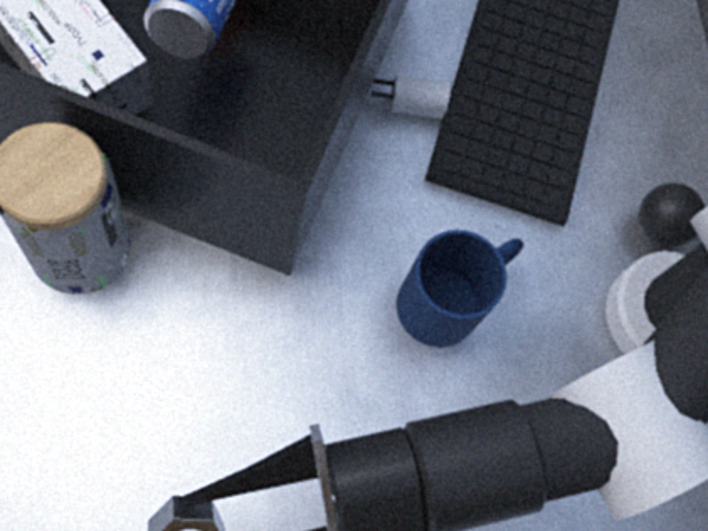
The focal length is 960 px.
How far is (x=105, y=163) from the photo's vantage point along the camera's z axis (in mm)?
662

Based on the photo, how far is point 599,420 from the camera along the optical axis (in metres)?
0.550

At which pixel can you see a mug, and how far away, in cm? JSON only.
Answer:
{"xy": [453, 284], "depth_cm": 80.4}

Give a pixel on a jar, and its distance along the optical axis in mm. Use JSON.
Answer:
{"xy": [61, 207], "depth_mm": 629}

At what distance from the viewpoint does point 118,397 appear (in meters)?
0.744

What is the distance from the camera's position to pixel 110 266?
0.736 metres

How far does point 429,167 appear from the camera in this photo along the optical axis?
0.828 meters

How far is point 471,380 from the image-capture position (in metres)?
0.783

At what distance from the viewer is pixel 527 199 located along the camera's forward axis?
829 millimetres

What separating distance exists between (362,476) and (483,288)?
284mm

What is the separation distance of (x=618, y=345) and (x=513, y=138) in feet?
0.667

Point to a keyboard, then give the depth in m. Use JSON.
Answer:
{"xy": [535, 49], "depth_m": 0.877}

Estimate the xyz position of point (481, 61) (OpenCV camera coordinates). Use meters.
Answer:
(0.116, -0.185, 0.865)

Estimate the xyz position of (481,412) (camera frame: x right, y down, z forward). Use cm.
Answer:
(7.5, 8.6, 55.7)

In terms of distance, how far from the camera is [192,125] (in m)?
0.824

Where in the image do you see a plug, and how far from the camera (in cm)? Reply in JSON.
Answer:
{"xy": [416, 96], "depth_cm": 82.7}
